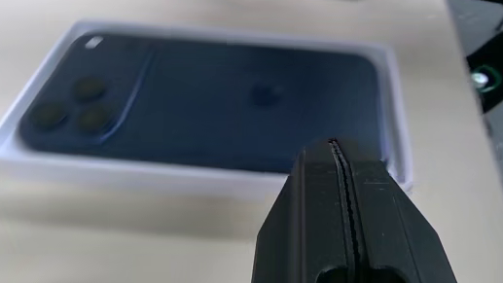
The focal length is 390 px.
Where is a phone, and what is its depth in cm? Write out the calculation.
Pixel: (125, 96)
Edge pixels: (41, 89), (380, 119)
Size in the image = √((380 − 41)² + (119 − 89)²) = 340 px
Real size ≈ 14.5 cm
Depth = focal length × real size ÷ size in the image = 390 × 14.5 ÷ 340 = 16.6 cm
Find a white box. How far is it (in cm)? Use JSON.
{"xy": [7, 153], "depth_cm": 14.8}
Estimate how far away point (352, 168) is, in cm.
7.5
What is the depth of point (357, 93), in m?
0.18
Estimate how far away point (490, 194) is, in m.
0.17
